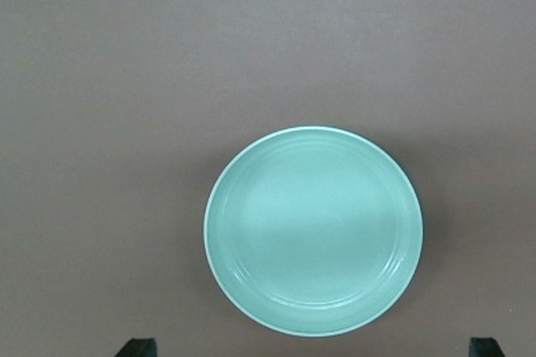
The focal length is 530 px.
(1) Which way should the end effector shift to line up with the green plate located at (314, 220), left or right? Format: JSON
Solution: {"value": "left"}
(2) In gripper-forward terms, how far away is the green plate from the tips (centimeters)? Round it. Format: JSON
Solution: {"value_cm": 33}
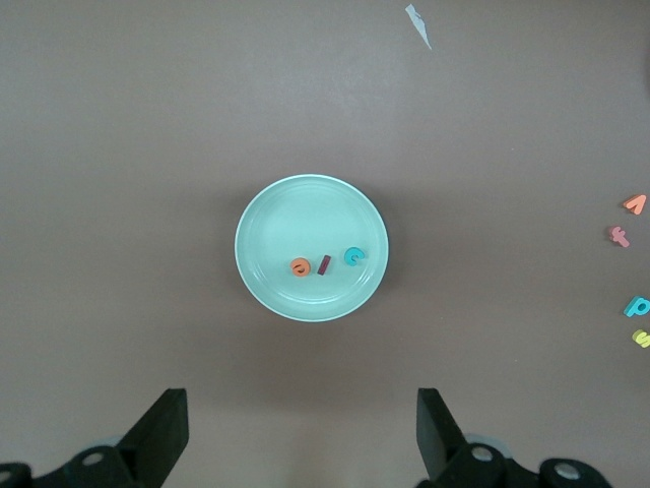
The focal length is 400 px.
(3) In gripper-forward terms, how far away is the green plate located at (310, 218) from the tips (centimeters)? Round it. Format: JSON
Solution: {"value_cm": 36}
